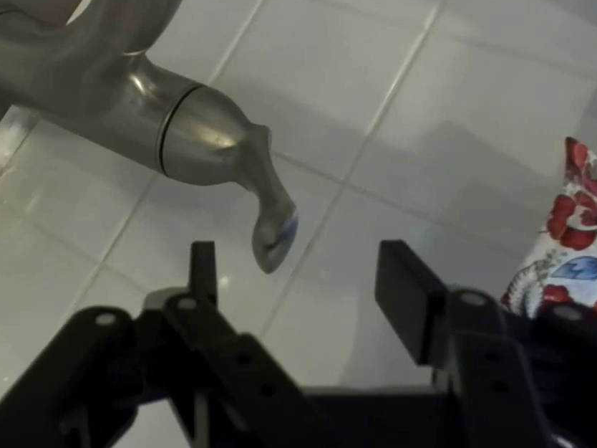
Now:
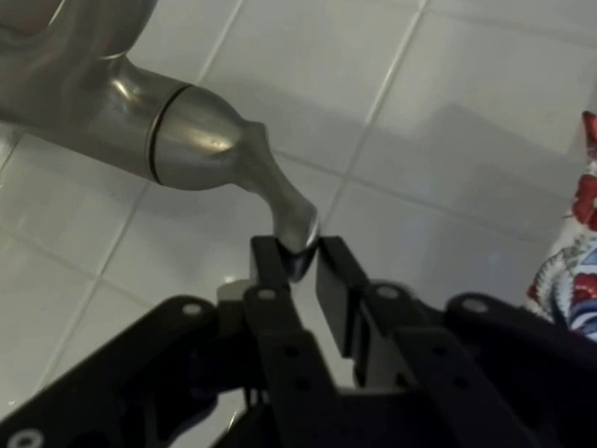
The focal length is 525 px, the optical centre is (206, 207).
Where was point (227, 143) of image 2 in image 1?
[231, 142]
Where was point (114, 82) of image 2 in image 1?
[132, 77]
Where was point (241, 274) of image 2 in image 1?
[237, 268]
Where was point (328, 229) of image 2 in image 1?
[324, 230]
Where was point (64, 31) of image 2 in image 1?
[90, 27]
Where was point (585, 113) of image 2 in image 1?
[568, 139]
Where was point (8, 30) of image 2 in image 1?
[33, 20]
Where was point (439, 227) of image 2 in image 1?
[427, 237]
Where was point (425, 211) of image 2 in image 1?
[416, 221]
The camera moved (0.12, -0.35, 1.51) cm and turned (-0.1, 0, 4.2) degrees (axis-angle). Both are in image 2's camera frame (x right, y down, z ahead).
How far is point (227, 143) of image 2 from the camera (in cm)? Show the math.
In image 1: (231, 142)
Lens distortion: small
Without the rotation = (231, 142) rotated by (0.1, 0, -4.2) degrees = (226, 139)
Shift in y = 139 - 143 = -4 px, too small to triangulate
Depth by eye ≈ 23.4 cm
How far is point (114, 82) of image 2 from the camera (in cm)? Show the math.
In image 1: (132, 77)
Lens distortion: small
Without the rotation = (132, 77) rotated by (0.1, 0, -4.2) degrees = (123, 82)
Shift in x = 123 - 114 = 9 px, too small to triangulate
Depth by eye ≈ 23.8 cm
